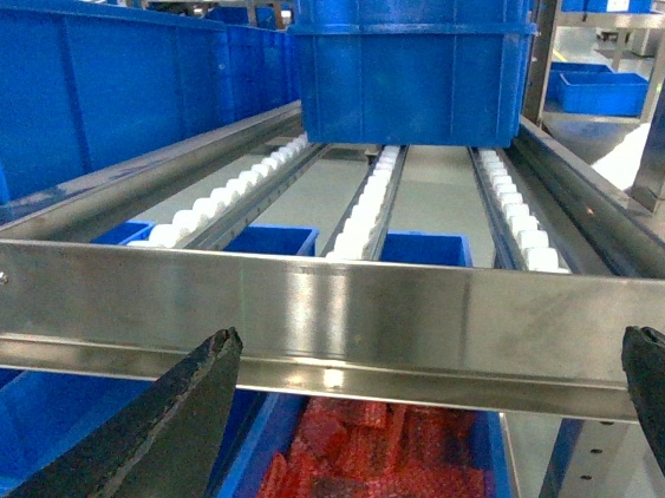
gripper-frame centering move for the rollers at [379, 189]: left 2 cm / down 14 cm
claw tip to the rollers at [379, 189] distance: 42 cm
